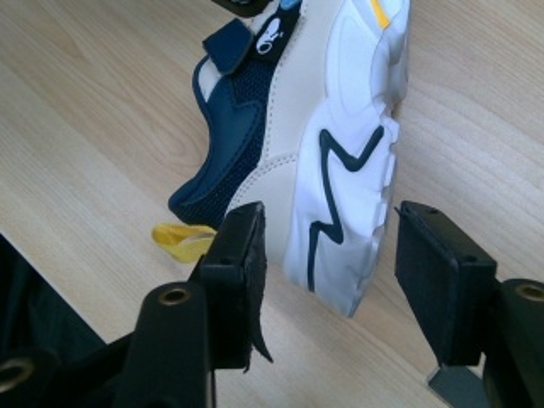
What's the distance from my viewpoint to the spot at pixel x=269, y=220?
15.2 cm.
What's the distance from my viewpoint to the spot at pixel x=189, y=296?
7.0 cm.
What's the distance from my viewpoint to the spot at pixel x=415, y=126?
20.9 cm.
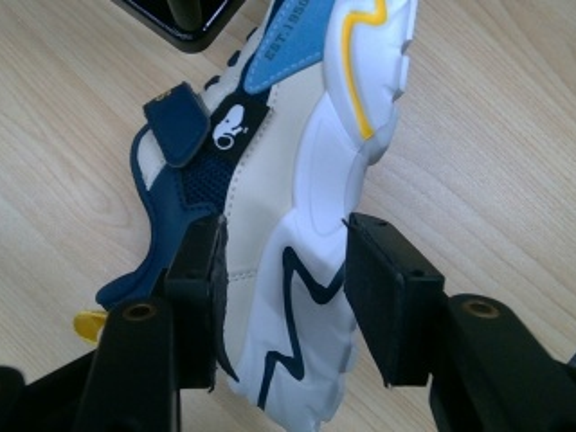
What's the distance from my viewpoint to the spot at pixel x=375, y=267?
8.2 cm.
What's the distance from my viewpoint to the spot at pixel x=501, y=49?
22.6 cm.
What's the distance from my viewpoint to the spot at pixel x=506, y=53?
22.6 cm.
